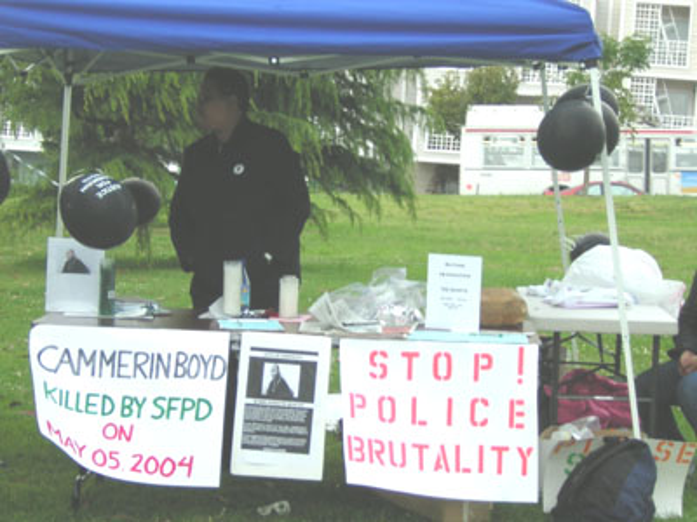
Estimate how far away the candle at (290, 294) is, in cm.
722.0
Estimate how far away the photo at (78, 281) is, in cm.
705.0
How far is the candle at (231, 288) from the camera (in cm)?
715.0
